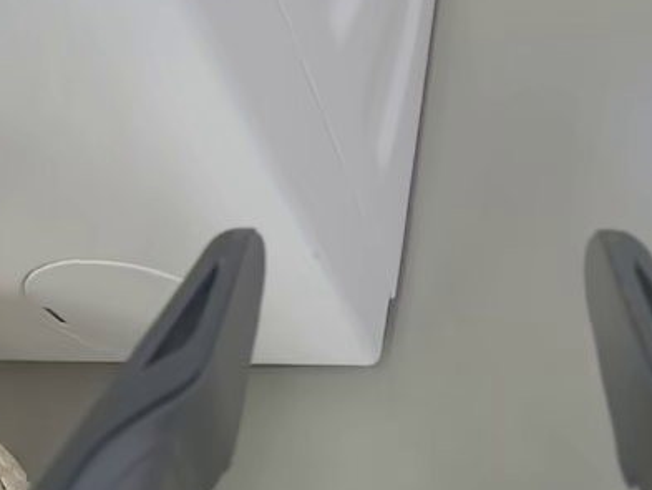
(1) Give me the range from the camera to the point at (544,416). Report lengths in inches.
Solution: Around 15.5 in
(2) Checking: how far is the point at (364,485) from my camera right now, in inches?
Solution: Around 15.9 in
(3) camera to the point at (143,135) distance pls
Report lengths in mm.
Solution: Around 271 mm
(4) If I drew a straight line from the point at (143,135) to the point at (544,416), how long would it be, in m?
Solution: Around 0.237 m
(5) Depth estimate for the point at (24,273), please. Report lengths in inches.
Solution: Around 14.7 in
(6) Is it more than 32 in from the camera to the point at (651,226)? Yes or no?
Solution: No
